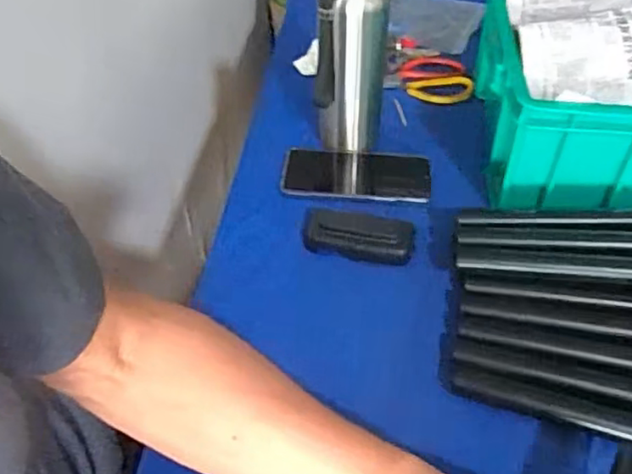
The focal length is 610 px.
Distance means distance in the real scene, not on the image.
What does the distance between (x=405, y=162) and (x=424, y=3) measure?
372 millimetres

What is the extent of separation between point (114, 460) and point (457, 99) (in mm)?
584

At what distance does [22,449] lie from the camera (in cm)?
32.2

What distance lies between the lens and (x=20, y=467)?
32.1cm

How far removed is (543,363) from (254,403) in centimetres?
24.8

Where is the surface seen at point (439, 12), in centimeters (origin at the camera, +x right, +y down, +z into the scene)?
(19.4, -35.0, 93.8)

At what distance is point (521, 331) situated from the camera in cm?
52.0

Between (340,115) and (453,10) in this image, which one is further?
(453,10)

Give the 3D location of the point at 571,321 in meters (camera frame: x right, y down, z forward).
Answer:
(0.225, 0.074, 0.520)

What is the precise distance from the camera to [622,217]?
56.4 centimetres

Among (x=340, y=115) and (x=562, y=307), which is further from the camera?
(x=340, y=115)

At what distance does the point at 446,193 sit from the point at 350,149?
4.74 inches

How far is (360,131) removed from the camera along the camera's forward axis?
69.1 centimetres

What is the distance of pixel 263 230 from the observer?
625 millimetres

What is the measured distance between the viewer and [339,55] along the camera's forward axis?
24.42 inches

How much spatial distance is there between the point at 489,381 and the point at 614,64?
0.339 m

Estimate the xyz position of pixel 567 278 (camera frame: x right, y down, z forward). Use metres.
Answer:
(0.228, 0.037, 0.536)

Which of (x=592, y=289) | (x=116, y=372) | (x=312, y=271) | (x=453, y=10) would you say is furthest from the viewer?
(x=453, y=10)

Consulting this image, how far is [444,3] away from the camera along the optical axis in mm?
937

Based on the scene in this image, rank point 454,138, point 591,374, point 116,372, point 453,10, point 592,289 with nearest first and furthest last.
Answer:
point 116,372 → point 591,374 → point 592,289 → point 454,138 → point 453,10

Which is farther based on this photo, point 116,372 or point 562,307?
point 562,307

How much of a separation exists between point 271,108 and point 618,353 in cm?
48.9

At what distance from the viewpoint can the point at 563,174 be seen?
0.595 m
